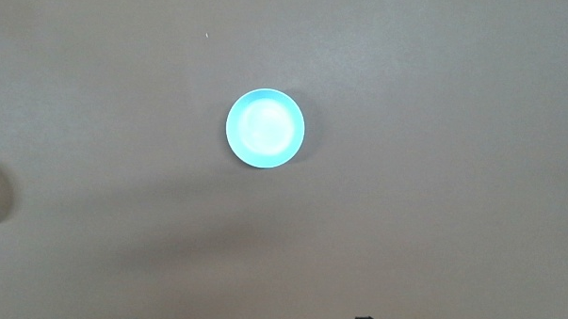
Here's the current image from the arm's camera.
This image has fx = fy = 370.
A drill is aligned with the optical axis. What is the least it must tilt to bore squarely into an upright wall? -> 83°
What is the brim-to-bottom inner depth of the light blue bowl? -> 22 mm
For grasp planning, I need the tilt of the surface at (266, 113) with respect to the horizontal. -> 8°
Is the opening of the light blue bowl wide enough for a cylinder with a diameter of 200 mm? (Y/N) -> N
